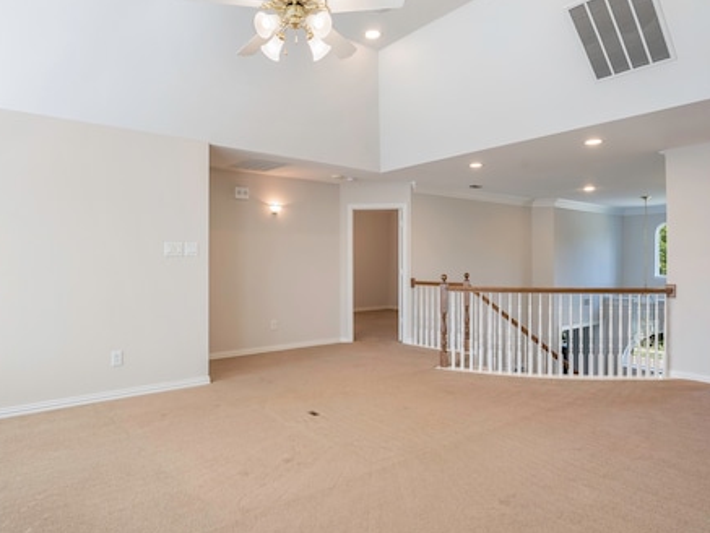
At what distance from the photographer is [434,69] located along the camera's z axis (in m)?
4.83

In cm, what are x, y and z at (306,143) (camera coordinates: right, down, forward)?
(-60, -147, 513)

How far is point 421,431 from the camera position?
340 centimetres

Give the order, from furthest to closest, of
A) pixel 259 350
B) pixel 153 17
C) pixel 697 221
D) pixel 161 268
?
pixel 259 350, pixel 697 221, pixel 161 268, pixel 153 17

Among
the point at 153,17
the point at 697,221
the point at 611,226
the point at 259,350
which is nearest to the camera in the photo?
the point at 153,17

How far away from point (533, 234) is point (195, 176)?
7770 mm

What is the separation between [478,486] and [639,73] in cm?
351

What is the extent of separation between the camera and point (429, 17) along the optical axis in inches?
174

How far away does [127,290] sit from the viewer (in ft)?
13.0

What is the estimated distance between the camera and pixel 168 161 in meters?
4.13

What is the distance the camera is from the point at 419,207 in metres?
7.71

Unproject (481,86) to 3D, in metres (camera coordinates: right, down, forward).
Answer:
(1.30, -1.89, 4.66)

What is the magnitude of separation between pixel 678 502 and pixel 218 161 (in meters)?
4.99

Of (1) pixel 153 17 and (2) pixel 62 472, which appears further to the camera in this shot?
(1) pixel 153 17

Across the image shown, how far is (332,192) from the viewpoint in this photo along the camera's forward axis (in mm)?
6855

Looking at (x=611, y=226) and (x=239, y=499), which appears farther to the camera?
(x=611, y=226)

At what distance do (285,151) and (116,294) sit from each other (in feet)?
7.81

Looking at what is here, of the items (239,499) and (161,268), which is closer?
(239,499)

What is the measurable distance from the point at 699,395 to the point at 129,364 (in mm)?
5345

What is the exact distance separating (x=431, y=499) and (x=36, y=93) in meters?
4.13

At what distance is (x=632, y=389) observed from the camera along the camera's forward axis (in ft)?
15.3

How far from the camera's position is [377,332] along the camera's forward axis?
7794 mm

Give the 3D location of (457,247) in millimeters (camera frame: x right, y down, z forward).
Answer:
(1847, -367, 8356)
